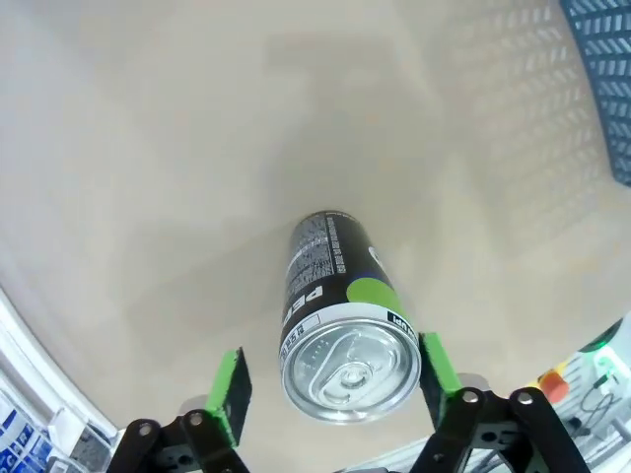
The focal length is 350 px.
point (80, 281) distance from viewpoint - 25.1 cm
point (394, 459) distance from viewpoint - 54.2 cm
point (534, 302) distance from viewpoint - 28.3 cm
